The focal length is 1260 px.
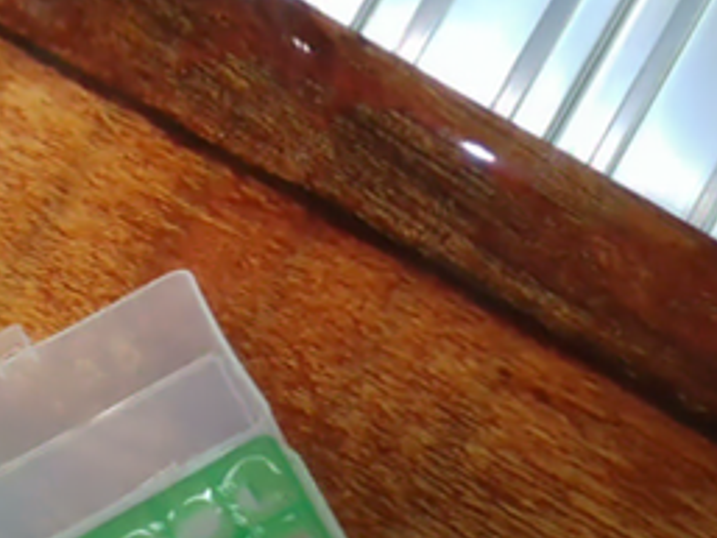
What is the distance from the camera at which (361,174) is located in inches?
17.43

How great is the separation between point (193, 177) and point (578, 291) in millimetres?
140

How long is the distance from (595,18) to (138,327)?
19.7cm

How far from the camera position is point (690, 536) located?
1.436 feet

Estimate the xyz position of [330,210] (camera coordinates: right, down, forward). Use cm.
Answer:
(-1.0, -2.1, 44.0)

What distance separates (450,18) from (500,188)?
0.064 meters

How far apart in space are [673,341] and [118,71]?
0.216m

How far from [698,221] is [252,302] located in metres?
0.160

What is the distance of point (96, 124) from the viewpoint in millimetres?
436

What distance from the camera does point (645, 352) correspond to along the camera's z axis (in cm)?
44.4

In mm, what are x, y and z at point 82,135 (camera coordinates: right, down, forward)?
(-96, -47, 435)

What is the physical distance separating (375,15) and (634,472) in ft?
0.604

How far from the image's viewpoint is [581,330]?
44.3cm

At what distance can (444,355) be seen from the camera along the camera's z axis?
438 mm

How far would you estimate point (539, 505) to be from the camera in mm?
434

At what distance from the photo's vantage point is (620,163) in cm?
45.3

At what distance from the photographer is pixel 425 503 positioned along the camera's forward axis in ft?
1.413

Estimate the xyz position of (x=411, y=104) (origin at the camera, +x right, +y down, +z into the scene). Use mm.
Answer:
(19, -58, 447)
